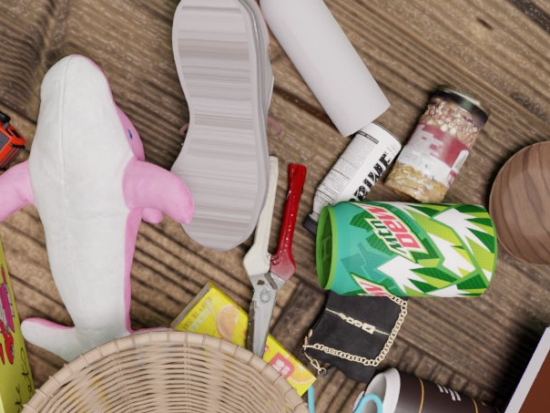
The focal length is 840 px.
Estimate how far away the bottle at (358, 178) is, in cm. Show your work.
Edge pixels: (385, 129), (310, 233)
Real span ≈ 11.8 cm
Span in the image = √((385 − 310)² + (233 − 129)²) = 128 px
Distance from the camera = focal length × real span / span in the image = 840 × 11.8 / 128 = 77.4 cm
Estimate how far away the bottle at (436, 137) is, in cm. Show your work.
Edge pixels: (466, 94), (411, 198)
Real span ≈ 10.9 cm
Span in the image = √((466 − 411)² + (198 − 94)²) = 118 px
Distance from the camera = focal length × real span / span in the image = 840 × 10.9 / 118 = 77.6 cm
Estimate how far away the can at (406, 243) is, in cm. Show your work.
Edge pixels: (315, 249), (498, 249)
Real span ≈ 16.1 cm
Span in the image = 498 − 315 = 183 px
Distance from the camera = focal length × real span / span in the image = 840 × 16.1 / 183 = 73.9 cm
